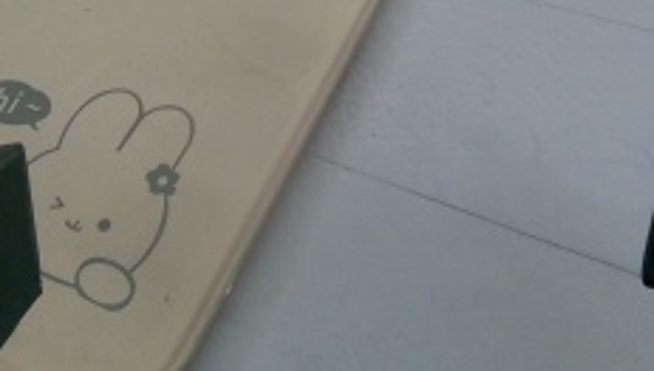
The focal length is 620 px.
Which is further into the scene, the spot at pixel (400, 270) or the spot at pixel (578, 15)?
Answer: spot at pixel (578, 15)
Please report the distance between the lens and the spot at pixel (369, 154). Report lengths in cm. Just the number.
Answer: 20.8
What's the 3D distance the spot at pixel (369, 154) to the spot at pixel (284, 117), in cm? Just the number.
Answer: 3.3
Estimate depth: the spot at pixel (570, 100). Report lengths in cm. Just the number.
Answer: 21.4
Roughly how far is the spot at pixel (570, 100) from the spot at pixel (400, 270) in the actual scene, in cm? Just the number.
Answer: 8.5
what is distance between the spot at pixel (86, 188) and the spot at pixel (366, 103)
Report lengths in cm. Just the number.
Answer: 10.1
Depth estimate for the spot at pixel (86, 188), please. Report lengths in cm. Just the number.
Answer: 20.6
distance camera the spot at pixel (284, 117)
Report lengths in cm. Just the number.
Answer: 21.4
